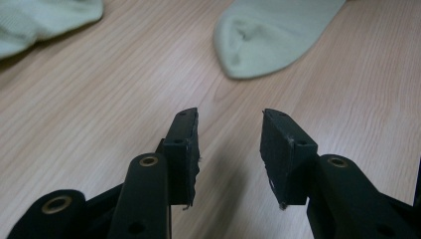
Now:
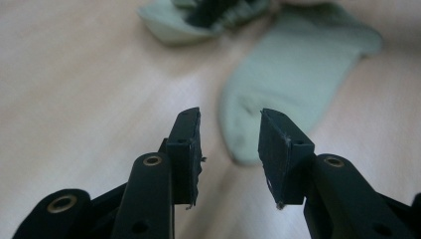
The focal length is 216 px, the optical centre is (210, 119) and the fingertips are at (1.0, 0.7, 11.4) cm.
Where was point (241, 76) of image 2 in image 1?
[236, 7]
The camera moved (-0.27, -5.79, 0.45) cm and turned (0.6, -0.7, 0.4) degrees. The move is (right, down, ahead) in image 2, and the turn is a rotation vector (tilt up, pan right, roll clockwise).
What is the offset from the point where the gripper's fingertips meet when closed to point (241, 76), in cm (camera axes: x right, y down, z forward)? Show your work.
In image 1: (236, 7)
Lens distortion: small
Without the rotation = (236, 7) rotated by (-0.6, 0.7, -0.4) degrees = (238, 10)
Shift in y = 10 - 76 = -66 px
Pixels from centre = 10 - 119 = -109 px
Depth = (focal length · move down - pixels from centre · move ahead) / shift = (216 · (-5.79) - (-109) · 0.45) / (-66) = (-1250.64 - (-49.05)) / (-66) = -1201.59 / (-66) = 18.2 cm
Right of the camera = (x - centre x) · depth / focal length = (241 - 210) · 18.2 / 216 = 2.6 cm
Down from the camera = (y - centre y) · depth / focal length = (76 - 119) · 18.2 / 216 = -3.6 cm
Offset = (right, down, depth) - fingertips = (2.6, -3.6, 18.2) - (1.0, 0.7, 11.4) = (1.6, -4.3, 6.8) cm
Is that point where the fingertips would close? no
